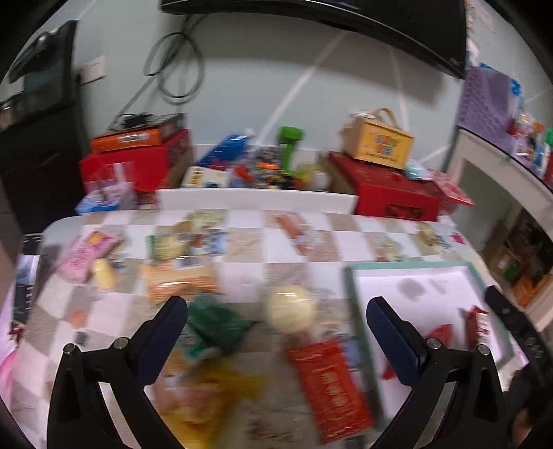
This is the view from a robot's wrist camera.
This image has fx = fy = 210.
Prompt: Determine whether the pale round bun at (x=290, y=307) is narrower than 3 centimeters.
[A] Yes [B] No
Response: B

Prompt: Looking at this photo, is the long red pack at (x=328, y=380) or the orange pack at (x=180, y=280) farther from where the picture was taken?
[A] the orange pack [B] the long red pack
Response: A

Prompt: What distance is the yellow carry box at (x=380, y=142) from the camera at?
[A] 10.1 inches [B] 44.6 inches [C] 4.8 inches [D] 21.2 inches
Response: D

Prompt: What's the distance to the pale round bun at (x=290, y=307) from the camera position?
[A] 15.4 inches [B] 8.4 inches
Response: B

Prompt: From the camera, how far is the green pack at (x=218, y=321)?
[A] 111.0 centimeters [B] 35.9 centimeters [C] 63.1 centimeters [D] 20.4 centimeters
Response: D

